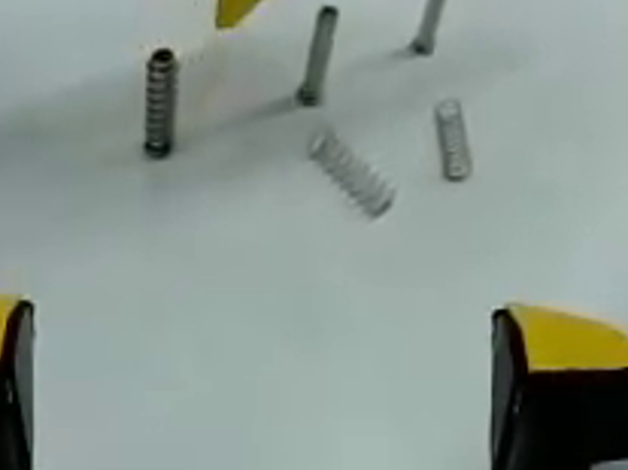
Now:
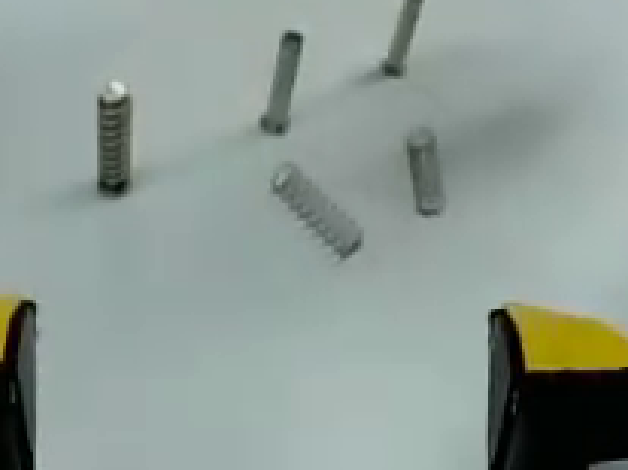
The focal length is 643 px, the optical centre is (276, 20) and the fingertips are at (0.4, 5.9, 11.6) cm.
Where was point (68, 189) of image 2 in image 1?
[111, 154]
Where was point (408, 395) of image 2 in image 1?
[424, 365]
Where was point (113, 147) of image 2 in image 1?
[160, 108]
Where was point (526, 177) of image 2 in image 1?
[551, 146]
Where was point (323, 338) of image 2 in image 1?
[353, 292]
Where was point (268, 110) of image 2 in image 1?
[304, 82]
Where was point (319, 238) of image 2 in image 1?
[351, 199]
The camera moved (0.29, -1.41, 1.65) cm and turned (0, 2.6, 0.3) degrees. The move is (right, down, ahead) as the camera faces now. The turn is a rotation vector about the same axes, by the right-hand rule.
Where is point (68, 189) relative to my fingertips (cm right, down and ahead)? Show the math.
In image 1: (111, 154)
Lens distortion: too large to triangulate
Depth ≈ 28.4 cm
Right of the camera ≈ -9.8 cm
Down from the camera ≈ 8.0 cm
From the fingertips = (right, down, depth) − fingertips = (-9.8, 8.0, 28.4) − (0.4, 5.9, 11.6) = (-10.2, 2.1, 16.8) cm
Would closing now pinch that exact spot? no
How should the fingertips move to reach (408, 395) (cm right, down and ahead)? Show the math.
In image 1: (424, 365)
Lens distortion: too large to triangulate
Depth ≈ 21.7 cm
Right of the camera ≈ 5.1 cm
Down from the camera ≈ 14.7 cm
From the fingertips = (right, down, depth) − fingertips = (5.1, 14.7, 21.7) − (0.4, 5.9, 11.6) = (4.7, 8.8, 10.1) cm
Would closing now pinch that exact spot? no
